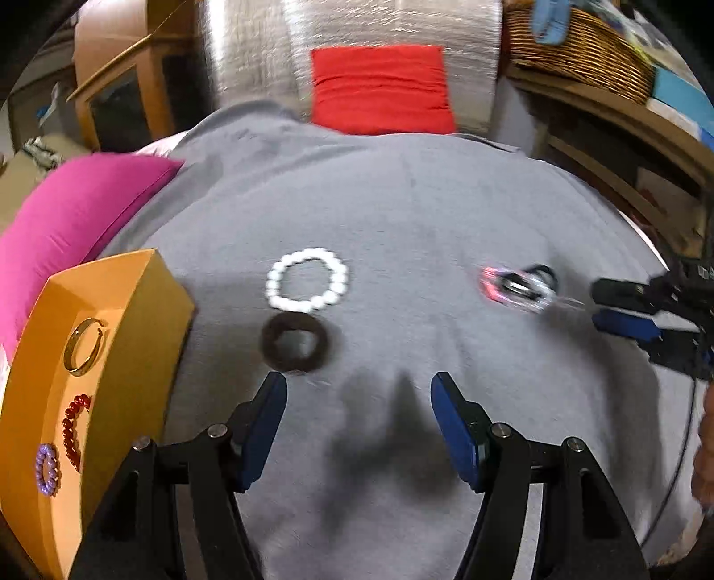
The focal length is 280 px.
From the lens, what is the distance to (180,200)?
324 millimetres

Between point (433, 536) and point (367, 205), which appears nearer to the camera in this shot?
point (433, 536)

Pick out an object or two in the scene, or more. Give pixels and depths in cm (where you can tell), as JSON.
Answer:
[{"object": "red cushion", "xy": [379, 93], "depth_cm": 56.9}, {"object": "magenta cushion", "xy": [75, 219]}, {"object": "small purple beaded bracelet", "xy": [46, 468]}, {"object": "dark red beaded bracelet", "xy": [74, 425]}, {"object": "smooth gold bangle", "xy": [84, 345]}, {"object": "open orange cardboard box", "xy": [133, 321], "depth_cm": 11.6}]

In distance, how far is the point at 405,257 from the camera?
216 mm

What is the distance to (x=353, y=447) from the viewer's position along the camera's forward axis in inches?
4.98

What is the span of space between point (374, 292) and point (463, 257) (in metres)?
0.08

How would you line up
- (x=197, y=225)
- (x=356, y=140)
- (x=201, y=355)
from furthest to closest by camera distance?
(x=356, y=140) → (x=197, y=225) → (x=201, y=355)

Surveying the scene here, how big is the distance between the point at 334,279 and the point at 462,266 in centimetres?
10.2

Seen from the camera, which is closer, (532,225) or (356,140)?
(532,225)

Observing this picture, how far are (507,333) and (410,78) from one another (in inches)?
30.23

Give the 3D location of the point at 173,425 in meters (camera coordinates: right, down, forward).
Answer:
(-0.115, 0.075, 0.131)

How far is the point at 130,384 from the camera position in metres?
0.11

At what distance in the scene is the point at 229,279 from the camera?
0.21 meters

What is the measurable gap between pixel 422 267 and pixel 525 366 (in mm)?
107

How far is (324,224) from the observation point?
0.26m

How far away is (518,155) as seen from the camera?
468mm

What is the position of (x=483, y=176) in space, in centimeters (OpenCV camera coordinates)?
(18.8, -19.3, 34.2)

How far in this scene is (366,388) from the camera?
5.85 inches
